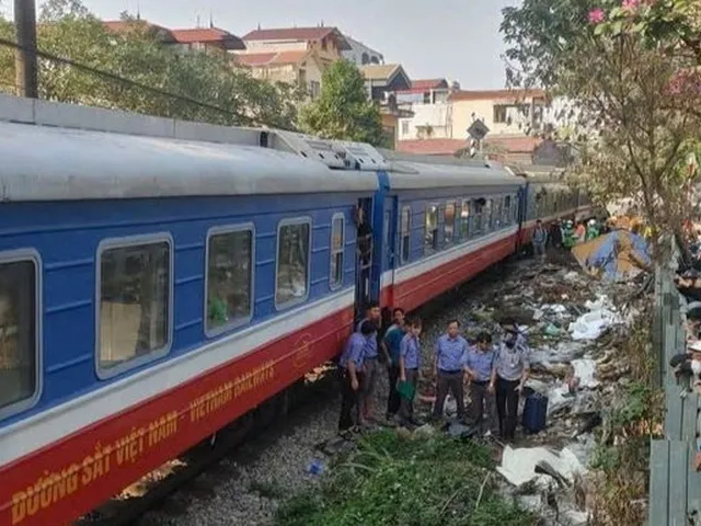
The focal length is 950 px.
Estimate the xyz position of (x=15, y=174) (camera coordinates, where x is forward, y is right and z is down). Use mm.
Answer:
(4782, -1676, -442)

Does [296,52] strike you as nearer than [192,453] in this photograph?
No

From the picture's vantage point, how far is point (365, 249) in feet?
40.2

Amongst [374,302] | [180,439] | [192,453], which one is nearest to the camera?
[180,439]

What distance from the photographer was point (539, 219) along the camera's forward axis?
31.8 metres

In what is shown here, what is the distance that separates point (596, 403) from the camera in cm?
1113

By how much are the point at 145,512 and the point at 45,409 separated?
2.83 meters

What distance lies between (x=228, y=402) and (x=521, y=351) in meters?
3.92

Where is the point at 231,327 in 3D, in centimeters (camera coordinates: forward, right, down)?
(789, -99, 53)

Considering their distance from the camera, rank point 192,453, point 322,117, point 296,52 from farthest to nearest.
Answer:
point 296,52 → point 322,117 → point 192,453

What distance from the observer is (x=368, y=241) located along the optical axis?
1235cm

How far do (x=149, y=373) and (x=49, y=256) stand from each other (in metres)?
1.45

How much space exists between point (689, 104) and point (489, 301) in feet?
27.7

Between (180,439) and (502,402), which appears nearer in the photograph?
(180,439)

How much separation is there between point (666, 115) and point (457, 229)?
5.62m

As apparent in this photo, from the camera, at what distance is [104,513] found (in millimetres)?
7559

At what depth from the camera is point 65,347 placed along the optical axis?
539 centimetres

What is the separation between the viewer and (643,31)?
614cm

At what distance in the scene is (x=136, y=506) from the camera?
7702mm

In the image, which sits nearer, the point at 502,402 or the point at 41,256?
the point at 41,256

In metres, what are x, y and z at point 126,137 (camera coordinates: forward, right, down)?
(6.92, -1.63, -0.91)

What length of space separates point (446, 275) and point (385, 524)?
1060cm

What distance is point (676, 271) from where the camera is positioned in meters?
13.3
